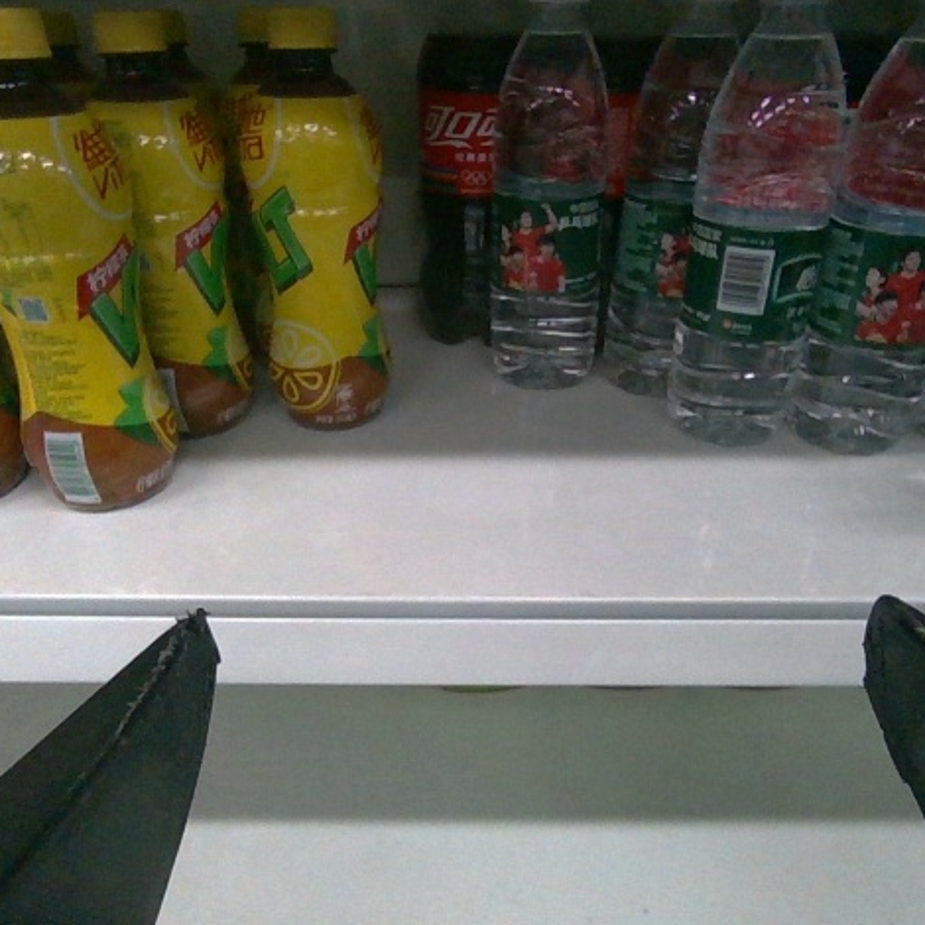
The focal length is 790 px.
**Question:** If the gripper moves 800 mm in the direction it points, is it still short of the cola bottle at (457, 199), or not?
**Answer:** no

